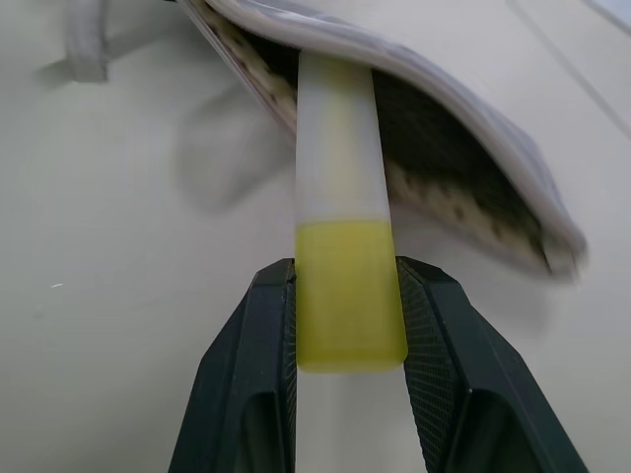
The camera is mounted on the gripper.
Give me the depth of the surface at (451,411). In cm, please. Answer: about 6.2 centimeters
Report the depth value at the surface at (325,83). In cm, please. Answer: about 10.9 centimeters
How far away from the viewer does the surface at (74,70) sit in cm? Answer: about 18.6 centimeters
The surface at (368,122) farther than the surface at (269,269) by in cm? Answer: about 2.1 centimeters
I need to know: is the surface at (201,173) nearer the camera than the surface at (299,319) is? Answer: no
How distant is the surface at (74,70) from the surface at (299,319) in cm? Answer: about 18.0 centimeters
